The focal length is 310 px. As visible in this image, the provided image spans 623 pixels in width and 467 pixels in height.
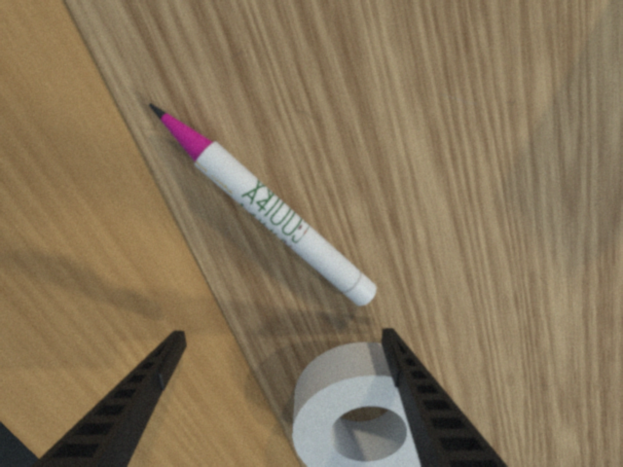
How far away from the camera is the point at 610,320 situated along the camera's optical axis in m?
0.134

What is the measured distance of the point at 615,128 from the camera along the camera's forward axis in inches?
4.22

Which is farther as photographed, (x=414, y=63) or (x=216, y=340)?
(x=216, y=340)

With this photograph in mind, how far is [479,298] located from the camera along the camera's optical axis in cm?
13.0

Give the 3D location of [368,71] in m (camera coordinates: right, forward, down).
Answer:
(0.018, 0.101, -0.052)

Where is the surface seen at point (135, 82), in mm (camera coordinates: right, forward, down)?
(-57, 101, -49)

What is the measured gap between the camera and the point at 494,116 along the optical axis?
10.6cm

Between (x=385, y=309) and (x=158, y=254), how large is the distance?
95 millimetres

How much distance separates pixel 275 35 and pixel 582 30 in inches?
3.74

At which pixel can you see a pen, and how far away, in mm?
(270, 210), 106 mm

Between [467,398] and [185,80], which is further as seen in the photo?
[467,398]

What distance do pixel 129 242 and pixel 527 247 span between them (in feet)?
0.507

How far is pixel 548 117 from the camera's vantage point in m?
0.106

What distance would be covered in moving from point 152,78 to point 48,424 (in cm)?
17.3

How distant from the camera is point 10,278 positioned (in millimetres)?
127

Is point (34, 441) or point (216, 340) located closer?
point (216, 340)

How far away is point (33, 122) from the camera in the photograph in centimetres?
10.7

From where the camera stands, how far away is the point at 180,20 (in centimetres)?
9.6
